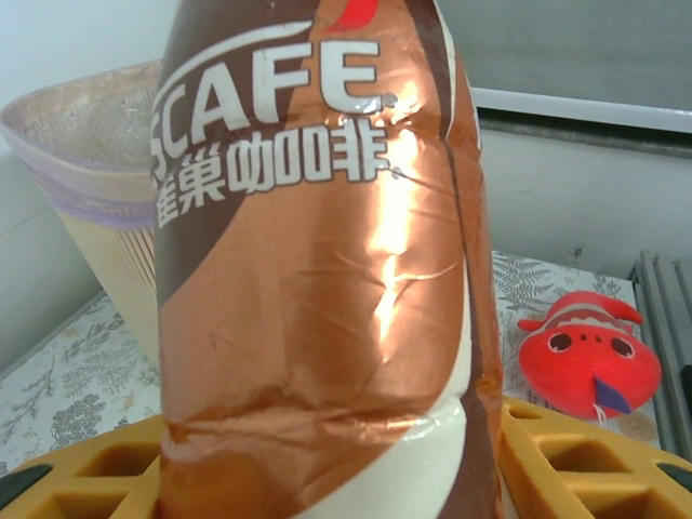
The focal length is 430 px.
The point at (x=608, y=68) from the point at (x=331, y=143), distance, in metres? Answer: 0.684 metres
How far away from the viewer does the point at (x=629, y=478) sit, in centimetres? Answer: 5.8 centimetres
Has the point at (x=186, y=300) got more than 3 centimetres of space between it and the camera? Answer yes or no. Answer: yes
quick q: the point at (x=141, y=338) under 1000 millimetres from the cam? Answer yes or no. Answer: yes
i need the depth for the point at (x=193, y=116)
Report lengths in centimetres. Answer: 6.5 centimetres
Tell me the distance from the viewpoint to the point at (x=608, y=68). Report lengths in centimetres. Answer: 58.0 centimetres
